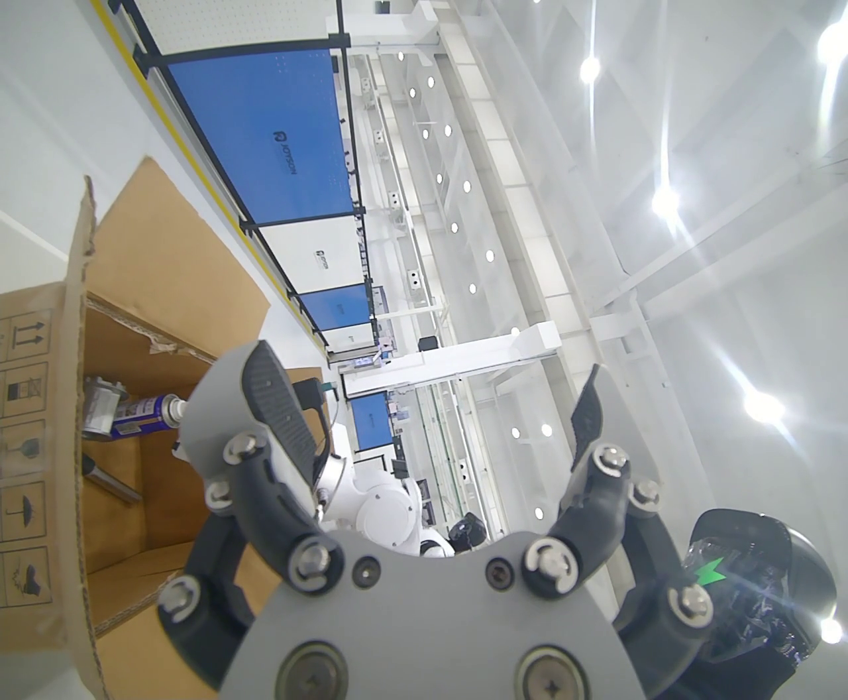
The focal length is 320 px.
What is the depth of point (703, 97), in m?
3.103
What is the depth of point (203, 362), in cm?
38.7
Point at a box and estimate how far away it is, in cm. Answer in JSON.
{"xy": [154, 297], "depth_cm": 28.2}
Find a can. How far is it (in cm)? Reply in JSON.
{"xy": [163, 411], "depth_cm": 36.8}
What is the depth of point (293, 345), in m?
3.906
